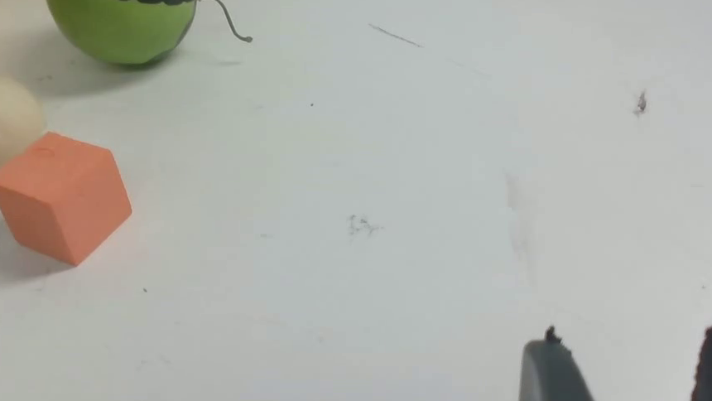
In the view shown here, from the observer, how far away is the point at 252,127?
1.201 ft

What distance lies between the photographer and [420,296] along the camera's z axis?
0.926 feet

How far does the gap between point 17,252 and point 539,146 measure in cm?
23.1

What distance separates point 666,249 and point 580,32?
161 millimetres

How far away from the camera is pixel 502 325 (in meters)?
0.270

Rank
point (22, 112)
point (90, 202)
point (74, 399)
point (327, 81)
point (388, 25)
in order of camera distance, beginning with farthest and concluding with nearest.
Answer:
point (388, 25) > point (327, 81) > point (22, 112) > point (90, 202) > point (74, 399)

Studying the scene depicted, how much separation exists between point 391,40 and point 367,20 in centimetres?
2.6

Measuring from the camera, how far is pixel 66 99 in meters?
0.394

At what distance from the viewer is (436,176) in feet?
1.088

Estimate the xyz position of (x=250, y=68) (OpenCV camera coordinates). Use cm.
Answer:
(-5.7, -7.1, 40.6)

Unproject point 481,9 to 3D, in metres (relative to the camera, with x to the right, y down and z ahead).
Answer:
(0.072, -0.109, 0.435)

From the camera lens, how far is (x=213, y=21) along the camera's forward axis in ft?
1.463

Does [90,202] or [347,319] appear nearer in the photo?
[347,319]

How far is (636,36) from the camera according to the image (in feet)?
1.324

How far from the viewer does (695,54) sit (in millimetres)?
387

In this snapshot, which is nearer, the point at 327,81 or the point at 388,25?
the point at 327,81

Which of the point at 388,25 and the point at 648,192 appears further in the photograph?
the point at 388,25

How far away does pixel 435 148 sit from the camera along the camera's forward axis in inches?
13.59

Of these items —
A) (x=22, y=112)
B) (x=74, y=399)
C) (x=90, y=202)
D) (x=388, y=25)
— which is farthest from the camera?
(x=388, y=25)

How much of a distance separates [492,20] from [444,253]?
181 millimetres

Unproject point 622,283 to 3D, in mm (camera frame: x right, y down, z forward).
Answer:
(98, 31, 281)

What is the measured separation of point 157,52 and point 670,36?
0.269 metres

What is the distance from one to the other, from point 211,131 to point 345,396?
16.5 cm
